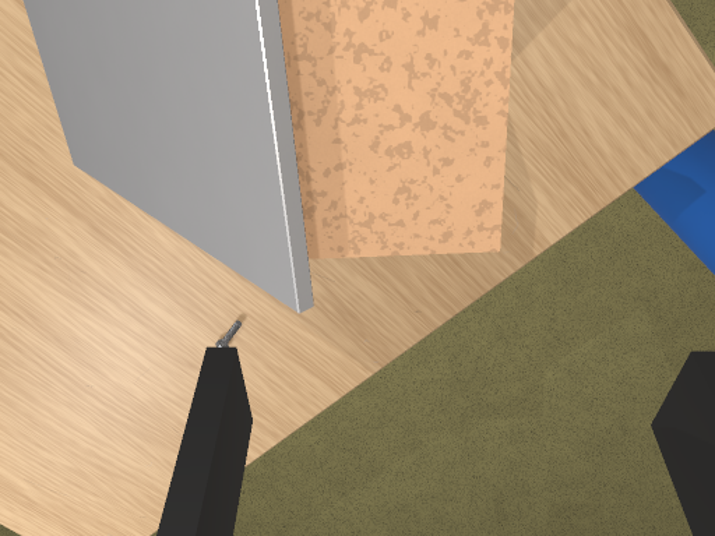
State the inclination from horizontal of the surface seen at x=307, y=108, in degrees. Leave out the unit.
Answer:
0
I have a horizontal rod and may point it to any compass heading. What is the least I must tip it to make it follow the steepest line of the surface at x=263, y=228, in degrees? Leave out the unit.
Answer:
47
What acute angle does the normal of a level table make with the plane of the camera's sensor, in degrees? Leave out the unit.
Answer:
60
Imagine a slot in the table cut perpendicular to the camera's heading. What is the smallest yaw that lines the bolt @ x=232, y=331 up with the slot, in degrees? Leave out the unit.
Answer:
55
